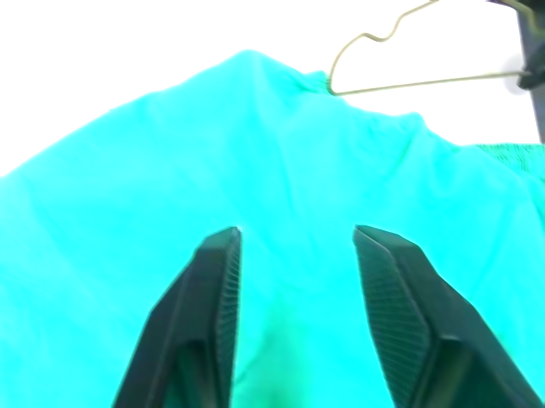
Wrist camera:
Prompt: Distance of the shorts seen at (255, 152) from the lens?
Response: 22.2 cm

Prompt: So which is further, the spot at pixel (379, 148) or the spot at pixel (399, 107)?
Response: the spot at pixel (399, 107)

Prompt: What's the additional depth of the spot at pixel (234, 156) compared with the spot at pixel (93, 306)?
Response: 6.0 cm

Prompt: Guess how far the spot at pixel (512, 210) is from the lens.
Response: 21.9 cm

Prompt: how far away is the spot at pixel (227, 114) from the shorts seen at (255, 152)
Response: 4.2 cm

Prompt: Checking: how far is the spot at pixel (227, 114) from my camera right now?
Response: 24.3 cm

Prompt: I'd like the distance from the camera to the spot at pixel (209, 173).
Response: 21.8 cm

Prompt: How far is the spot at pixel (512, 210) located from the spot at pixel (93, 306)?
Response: 25.5 cm

